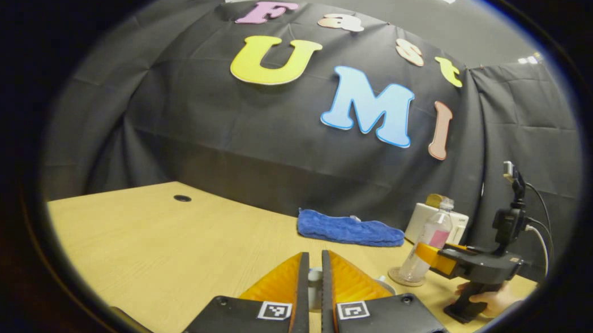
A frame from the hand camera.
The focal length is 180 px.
Looking at the surface at (292, 275) and the surface at (417, 87), what sits nearer the lens is the surface at (292, 275).
The extra depth of the surface at (462, 227) over the surface at (378, 270) is 0.058 metres.
Measured from the camera, the surface at (465, 186) is 0.625 metres away.
From the viewpoint of this photo, the surface at (296, 50) is 0.671 metres away.
The surface at (258, 186) is at a depth of 0.637 metres.
